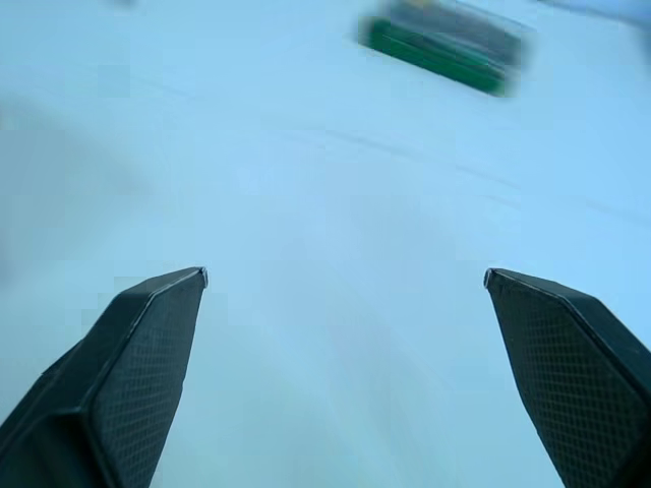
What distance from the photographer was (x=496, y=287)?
99 millimetres

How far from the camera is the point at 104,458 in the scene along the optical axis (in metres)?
0.057

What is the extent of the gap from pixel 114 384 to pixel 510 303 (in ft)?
0.267

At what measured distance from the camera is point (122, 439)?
0.198ft

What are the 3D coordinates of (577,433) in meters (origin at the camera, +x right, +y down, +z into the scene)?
(0.043, 0.032, 0.067)

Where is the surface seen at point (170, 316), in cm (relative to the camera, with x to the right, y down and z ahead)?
(-3.0, 1.5, 7.9)

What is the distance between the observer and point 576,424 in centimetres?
6.7

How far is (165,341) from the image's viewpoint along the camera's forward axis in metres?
0.076

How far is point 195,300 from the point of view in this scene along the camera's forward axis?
0.097m

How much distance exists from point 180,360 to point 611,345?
79mm

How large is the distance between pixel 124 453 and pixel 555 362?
74mm

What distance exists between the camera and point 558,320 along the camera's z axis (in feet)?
0.235

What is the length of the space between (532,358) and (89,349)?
0.081 meters

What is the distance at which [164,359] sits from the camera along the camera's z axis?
0.076 meters

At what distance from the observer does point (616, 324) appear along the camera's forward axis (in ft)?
0.218

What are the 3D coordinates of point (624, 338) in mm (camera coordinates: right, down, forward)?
(49, 15, 63)

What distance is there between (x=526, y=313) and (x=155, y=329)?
0.242 ft
